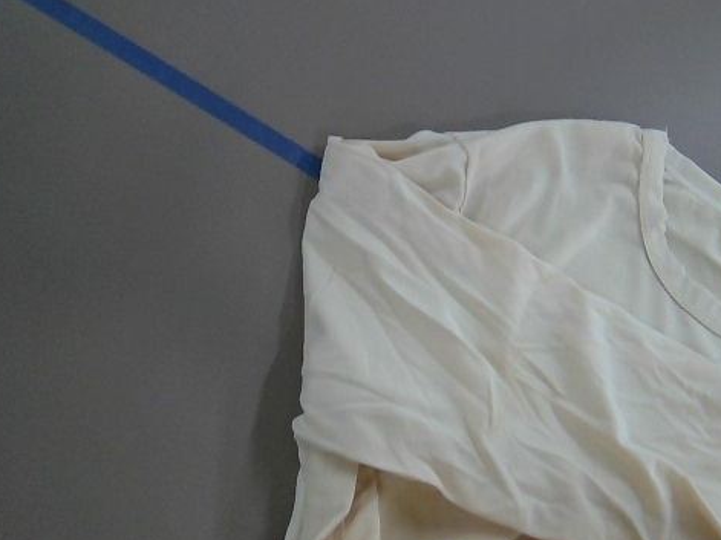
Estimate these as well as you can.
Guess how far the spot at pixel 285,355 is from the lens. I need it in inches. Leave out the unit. 11.9
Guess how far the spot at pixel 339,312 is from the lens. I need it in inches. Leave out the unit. 11.7
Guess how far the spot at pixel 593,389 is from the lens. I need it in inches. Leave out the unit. 12.5
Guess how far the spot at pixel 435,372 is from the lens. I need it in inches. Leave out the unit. 11.8
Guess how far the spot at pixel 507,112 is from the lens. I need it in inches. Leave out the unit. 14.5
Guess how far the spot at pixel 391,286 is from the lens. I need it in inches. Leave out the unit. 12.0
